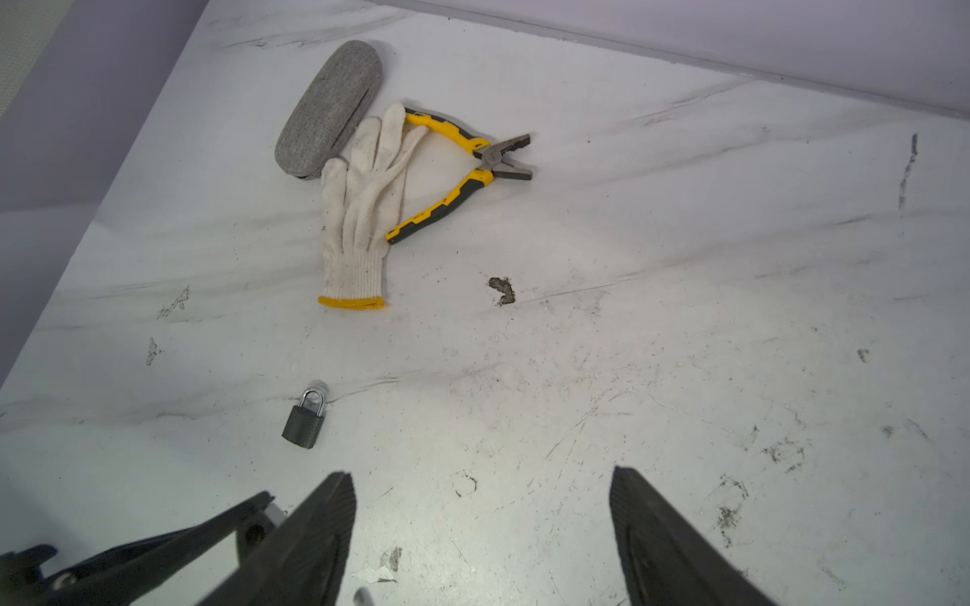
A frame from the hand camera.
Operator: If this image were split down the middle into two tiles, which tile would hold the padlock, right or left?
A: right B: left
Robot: B: left
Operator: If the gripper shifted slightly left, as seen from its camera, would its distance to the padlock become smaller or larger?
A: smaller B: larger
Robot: A: smaller
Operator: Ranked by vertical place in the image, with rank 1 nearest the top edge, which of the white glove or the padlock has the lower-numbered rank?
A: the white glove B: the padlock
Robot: A: the white glove
